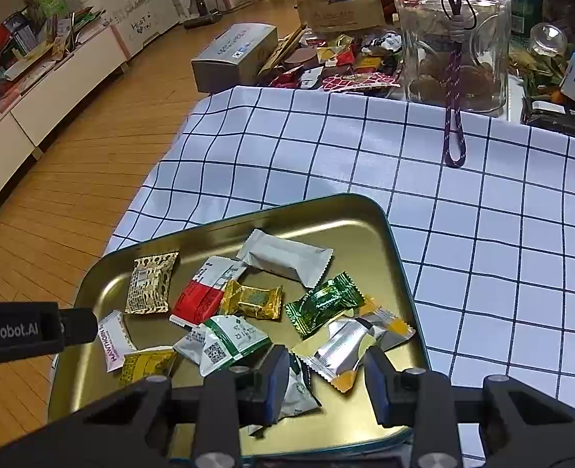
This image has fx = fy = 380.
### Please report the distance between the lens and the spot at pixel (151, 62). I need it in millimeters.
1811 mm

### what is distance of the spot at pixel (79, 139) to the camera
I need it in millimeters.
1457 mm

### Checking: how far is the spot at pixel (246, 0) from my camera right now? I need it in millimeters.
2110 mm

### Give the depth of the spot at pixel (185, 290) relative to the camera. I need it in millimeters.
327 mm

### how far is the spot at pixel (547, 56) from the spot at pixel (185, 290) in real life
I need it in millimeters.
488 mm

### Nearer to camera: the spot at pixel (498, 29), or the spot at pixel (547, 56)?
The spot at pixel (498, 29)

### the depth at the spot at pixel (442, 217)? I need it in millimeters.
316 mm

